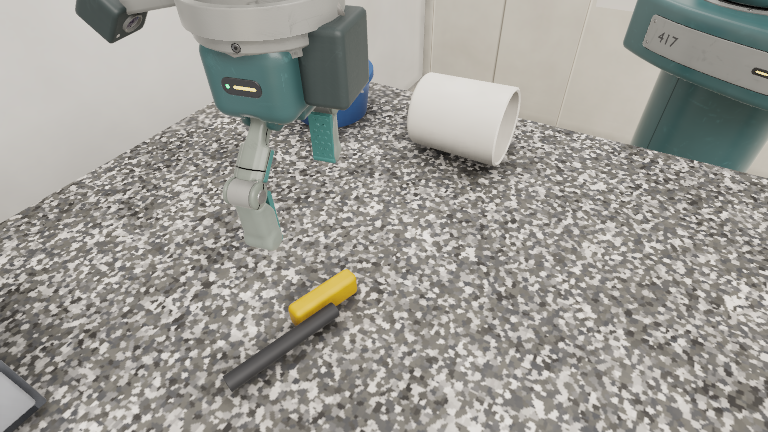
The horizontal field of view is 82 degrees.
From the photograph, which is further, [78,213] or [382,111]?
[382,111]

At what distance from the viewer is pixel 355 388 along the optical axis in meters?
0.285

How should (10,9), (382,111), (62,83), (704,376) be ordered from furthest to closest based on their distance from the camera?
(62,83) > (10,9) > (382,111) > (704,376)

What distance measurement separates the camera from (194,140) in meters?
0.510

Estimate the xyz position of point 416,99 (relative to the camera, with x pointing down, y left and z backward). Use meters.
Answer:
(-0.117, -0.033, -0.442)

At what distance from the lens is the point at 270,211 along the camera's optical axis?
0.702ft

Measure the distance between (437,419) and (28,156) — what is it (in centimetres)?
83.3

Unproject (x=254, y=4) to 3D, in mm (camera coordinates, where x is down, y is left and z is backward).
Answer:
(-77, 47, -161)

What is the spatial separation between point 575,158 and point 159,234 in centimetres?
41.9

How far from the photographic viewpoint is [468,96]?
0.422 meters

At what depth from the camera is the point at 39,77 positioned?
728 mm

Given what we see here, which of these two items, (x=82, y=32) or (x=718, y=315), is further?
(x=82, y=32)

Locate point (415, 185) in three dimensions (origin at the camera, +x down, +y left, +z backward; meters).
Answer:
(-0.030, -0.031, -0.440)

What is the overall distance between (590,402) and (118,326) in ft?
1.082

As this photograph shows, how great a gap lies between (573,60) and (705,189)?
145.2 cm

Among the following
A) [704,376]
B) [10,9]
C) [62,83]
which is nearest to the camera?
[704,376]

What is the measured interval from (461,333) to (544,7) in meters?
1.666

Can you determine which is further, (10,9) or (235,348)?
(10,9)

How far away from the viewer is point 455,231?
0.390 meters

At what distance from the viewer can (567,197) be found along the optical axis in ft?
1.384

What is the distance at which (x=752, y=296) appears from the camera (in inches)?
13.09

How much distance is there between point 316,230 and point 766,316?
35.1 centimetres

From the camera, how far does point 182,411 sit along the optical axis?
0.276m
